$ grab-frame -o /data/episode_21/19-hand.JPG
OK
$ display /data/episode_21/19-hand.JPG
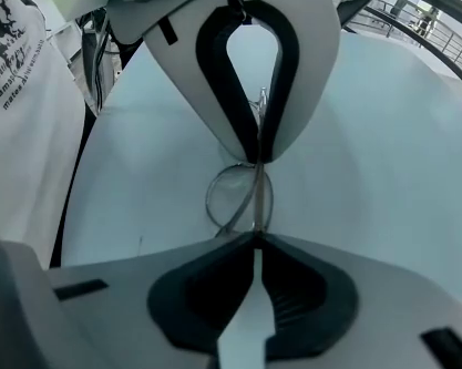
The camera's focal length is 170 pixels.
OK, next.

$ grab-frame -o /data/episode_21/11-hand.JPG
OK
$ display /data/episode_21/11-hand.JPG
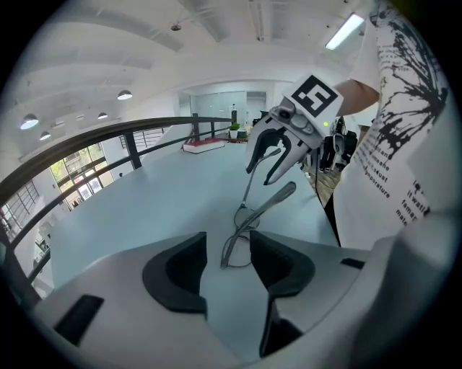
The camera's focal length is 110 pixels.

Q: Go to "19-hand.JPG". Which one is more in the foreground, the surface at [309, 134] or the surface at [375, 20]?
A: the surface at [309, 134]
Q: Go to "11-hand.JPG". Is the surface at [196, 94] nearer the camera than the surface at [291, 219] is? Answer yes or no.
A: no
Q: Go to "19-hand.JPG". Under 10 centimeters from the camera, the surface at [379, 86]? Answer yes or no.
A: no
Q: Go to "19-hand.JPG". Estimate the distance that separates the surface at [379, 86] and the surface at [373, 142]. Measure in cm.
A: 14.8 centimeters
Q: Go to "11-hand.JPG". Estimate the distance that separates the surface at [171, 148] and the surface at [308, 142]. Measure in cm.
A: 117.2 centimeters
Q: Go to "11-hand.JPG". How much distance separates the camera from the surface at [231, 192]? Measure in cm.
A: 32.5 centimeters
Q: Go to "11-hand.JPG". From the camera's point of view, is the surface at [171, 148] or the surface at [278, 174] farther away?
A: the surface at [171, 148]
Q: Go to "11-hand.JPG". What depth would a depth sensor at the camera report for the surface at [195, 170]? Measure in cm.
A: 47.1 centimeters
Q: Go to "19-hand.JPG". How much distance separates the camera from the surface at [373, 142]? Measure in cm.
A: 14.5 centimeters
